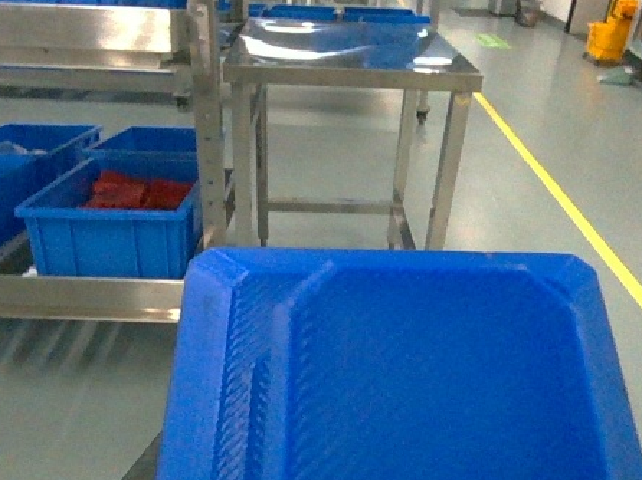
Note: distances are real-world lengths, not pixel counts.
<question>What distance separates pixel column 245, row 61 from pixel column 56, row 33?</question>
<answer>0.4 m</answer>
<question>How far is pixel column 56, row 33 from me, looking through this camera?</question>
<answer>1.0 m</answer>
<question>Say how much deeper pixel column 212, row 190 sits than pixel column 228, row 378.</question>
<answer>1.2 m</answer>
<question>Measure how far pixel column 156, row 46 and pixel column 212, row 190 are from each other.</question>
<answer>0.4 m</answer>
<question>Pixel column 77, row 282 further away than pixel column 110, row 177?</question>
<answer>no</answer>
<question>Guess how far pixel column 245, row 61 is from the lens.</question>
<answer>1.3 m</answer>
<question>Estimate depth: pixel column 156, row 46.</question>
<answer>1.0 m</answer>
